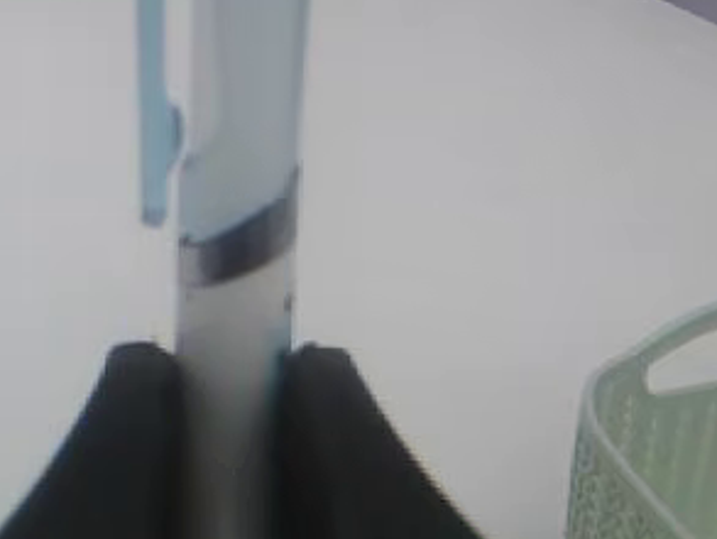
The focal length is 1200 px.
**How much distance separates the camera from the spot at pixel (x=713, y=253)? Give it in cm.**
The spot at pixel (x=713, y=253) sits about 60.1 centimeters away.

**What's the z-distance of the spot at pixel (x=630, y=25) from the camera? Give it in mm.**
Roughly 900 millimeters.

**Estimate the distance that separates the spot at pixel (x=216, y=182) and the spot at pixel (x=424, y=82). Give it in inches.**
About 25.8 inches.

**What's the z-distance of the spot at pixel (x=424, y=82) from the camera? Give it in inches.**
29.4 inches, roughly.

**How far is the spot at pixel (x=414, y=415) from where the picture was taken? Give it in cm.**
It's about 45.3 centimeters away.

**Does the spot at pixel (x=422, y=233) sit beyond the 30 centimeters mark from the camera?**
Yes

